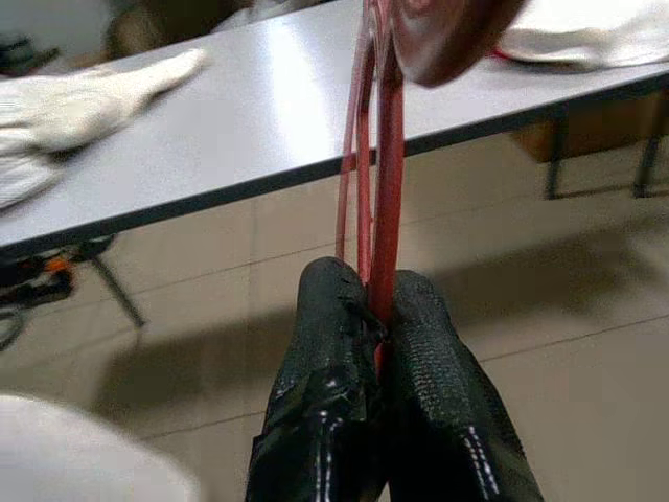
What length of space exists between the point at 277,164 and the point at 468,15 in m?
0.309

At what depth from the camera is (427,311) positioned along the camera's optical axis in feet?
0.239

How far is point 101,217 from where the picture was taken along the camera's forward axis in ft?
1.133

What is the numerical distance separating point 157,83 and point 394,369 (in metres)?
0.601

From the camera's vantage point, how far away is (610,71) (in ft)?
1.067

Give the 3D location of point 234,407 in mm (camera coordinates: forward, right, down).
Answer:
(939, -217, 351)

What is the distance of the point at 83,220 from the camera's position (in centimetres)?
34.7

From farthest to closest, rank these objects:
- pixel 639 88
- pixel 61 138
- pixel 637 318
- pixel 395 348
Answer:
pixel 637 318 > pixel 61 138 > pixel 639 88 > pixel 395 348

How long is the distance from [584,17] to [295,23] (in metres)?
0.579

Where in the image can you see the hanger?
[378, 156]

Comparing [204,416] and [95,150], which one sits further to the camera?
[204,416]

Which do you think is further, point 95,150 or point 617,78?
point 95,150

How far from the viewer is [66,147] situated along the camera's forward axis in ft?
1.446

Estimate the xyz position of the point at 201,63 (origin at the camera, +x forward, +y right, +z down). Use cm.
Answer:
(65.8, -20.4, -28.6)

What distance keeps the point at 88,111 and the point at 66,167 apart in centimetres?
8.2

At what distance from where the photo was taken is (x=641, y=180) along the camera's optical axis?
1122mm

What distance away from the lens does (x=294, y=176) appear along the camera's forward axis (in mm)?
337

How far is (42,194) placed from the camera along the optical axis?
0.399 meters
